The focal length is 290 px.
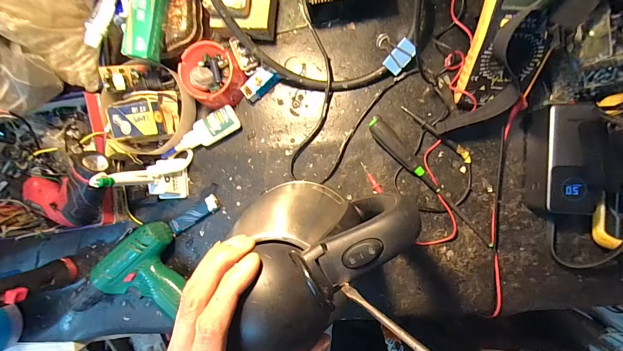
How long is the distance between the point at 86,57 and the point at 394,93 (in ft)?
1.454

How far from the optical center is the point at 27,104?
1.275ft

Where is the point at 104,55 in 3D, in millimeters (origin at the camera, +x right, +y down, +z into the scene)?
(-318, -184, 446)

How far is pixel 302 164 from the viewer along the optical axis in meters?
0.431

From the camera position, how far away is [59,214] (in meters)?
0.408

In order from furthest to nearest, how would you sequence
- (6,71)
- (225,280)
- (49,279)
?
(49,279), (6,71), (225,280)

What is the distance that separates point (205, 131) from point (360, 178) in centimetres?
23.6

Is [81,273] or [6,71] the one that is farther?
[81,273]

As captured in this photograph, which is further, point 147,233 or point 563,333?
point 563,333

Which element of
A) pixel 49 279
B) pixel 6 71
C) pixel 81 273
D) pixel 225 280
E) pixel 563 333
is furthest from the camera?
pixel 563 333

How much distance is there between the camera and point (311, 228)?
0.247m

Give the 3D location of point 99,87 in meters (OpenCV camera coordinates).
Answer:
(-0.316, -0.131, 0.434)

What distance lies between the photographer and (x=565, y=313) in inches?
32.33

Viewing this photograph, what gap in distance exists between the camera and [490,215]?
39.8cm

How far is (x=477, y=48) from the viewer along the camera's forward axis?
0.340 meters

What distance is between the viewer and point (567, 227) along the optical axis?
0.402 meters

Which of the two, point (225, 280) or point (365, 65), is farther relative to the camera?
point (365, 65)

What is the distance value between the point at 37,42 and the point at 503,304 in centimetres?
69.9

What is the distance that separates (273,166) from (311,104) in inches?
4.18

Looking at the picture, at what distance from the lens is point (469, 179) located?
0.400m

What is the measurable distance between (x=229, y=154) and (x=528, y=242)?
0.439 meters

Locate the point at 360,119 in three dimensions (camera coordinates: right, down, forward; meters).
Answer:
(0.070, -0.081, 0.420)

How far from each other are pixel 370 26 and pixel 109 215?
0.468 meters
